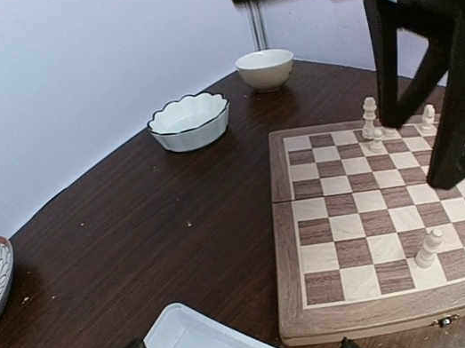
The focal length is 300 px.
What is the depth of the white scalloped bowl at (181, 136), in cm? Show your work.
True size ≈ 12.6 cm
Opposite edges: (154, 137), (228, 107)
Size in pixels = √((228 - 154)² + (137 - 107)²) = 80 px
Depth = focal length × true size / size in pixels = 300 × 12.6 / 80 = 47.2 cm
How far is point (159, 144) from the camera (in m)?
0.511
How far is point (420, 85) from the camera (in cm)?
14.7
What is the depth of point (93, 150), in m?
0.535
